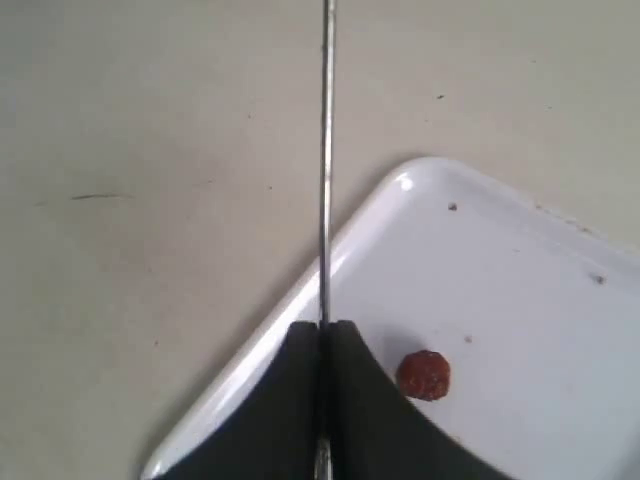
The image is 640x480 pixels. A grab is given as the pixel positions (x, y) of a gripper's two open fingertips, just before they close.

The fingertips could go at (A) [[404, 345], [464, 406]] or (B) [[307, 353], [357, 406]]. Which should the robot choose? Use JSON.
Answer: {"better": "A", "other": "misses"}

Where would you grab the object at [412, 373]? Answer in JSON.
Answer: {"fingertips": [[396, 410], [462, 347]]}

